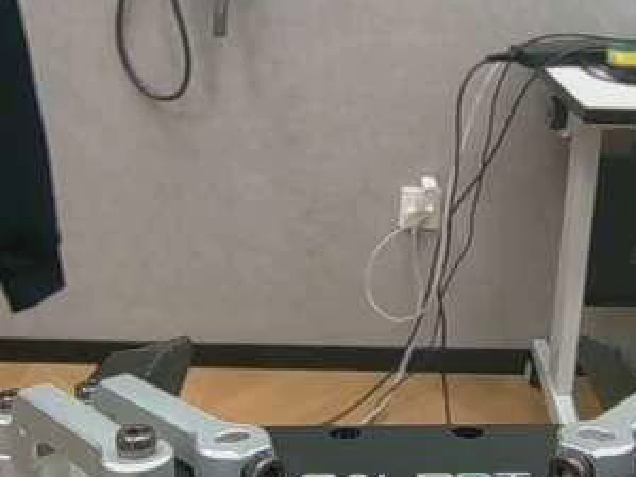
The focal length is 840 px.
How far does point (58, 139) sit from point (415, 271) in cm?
78.5

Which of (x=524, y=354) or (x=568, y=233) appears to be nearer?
(x=568, y=233)

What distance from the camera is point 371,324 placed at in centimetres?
184.7

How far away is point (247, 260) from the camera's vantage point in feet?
5.897

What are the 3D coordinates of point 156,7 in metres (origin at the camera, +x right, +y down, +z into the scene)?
(-0.311, -0.446, 1.596)

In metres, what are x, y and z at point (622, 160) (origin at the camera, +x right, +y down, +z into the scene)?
(0.547, -0.140, 1.484)

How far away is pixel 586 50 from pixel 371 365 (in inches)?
33.80

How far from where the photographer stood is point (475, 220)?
173.5cm

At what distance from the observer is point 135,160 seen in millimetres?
1719

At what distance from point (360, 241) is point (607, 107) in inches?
28.99

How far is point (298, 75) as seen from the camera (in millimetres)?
1638

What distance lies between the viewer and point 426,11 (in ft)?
5.179

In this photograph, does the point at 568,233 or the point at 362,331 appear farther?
the point at 362,331

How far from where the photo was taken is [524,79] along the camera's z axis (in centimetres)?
160.5

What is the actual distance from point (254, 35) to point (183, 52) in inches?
5.62

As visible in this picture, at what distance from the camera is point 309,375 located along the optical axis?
187.1 centimetres

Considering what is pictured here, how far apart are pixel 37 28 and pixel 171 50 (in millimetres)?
258

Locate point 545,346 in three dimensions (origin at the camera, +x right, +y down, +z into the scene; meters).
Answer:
(0.486, 0.227, 1.800)

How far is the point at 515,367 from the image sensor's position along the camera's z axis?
6.127 ft

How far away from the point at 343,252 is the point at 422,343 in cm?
27.6
